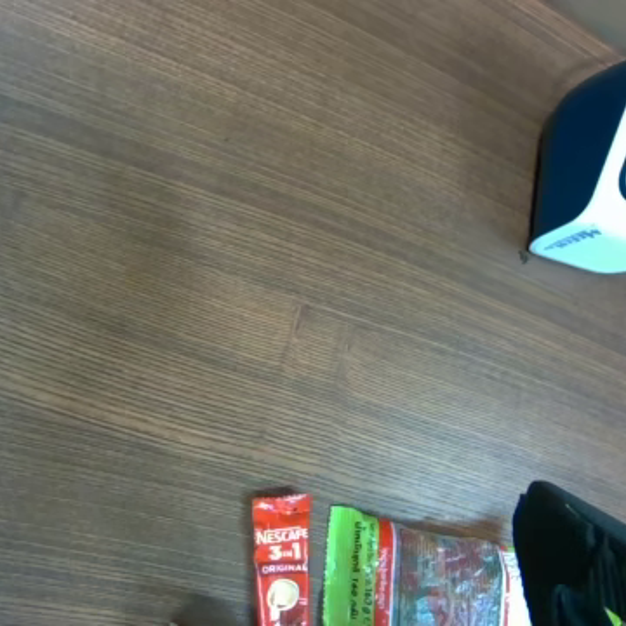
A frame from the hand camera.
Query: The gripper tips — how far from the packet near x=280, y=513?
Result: Approx. 0.234 meters
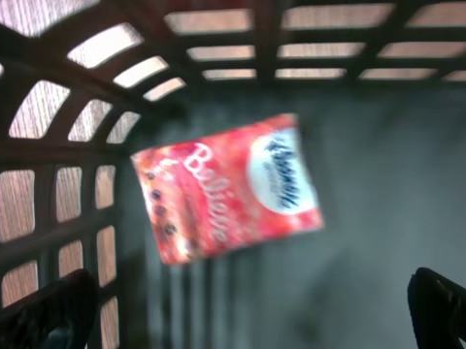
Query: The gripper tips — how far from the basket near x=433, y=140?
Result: Approx. 0.125 meters
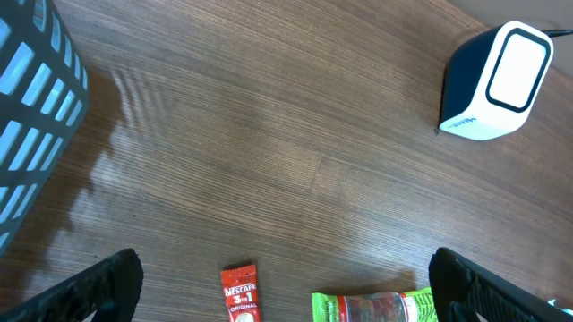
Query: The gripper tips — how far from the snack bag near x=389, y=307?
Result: Approx. 0.284 meters
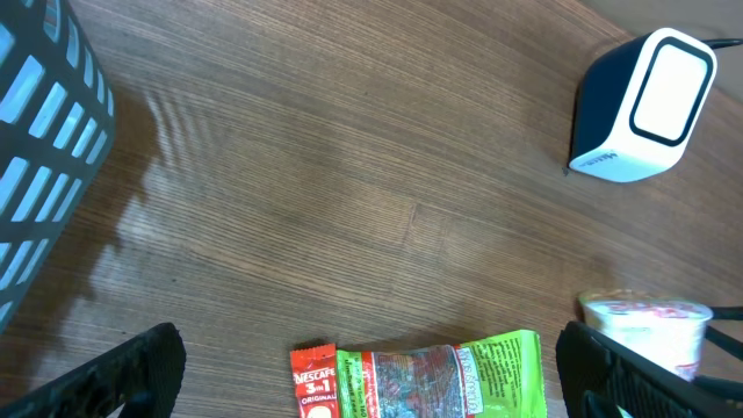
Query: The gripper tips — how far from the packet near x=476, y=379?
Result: Approx. 0.228 meters
